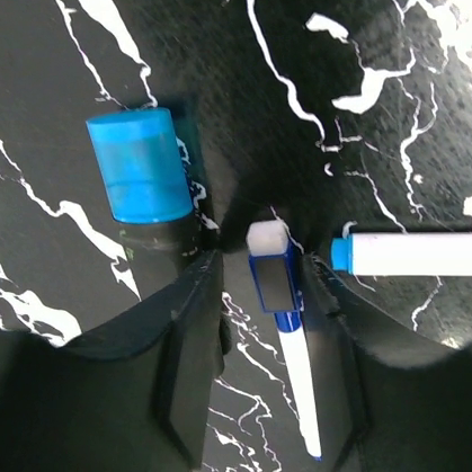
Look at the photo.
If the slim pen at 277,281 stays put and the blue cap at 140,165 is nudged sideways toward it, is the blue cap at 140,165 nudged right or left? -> Right.
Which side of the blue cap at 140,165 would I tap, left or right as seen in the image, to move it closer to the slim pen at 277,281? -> Left.
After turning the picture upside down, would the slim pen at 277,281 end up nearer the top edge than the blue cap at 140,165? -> Yes.
